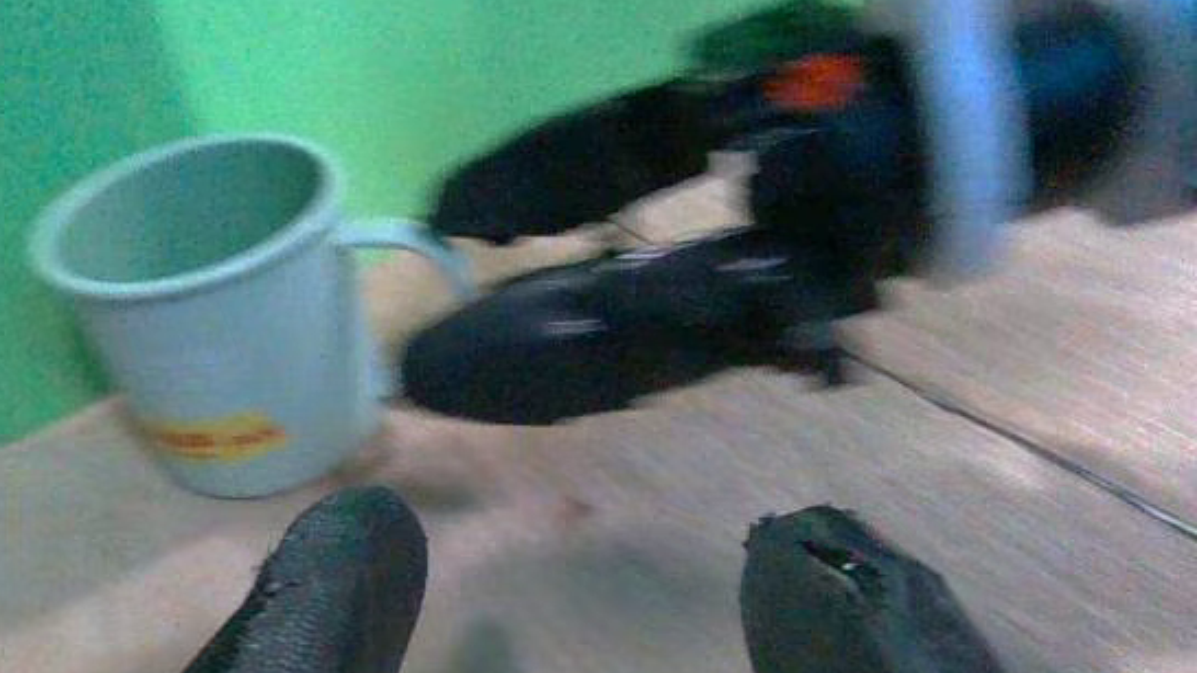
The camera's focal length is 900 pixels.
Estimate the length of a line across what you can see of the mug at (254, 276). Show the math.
Actual span ≈ 10.3 cm
Edges: (167, 145), (363, 438)
Span in pixels = √((363 - 167)² + (438 - 145)²) = 353 px
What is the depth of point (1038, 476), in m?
0.245
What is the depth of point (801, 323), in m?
0.151
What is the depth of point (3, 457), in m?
0.304
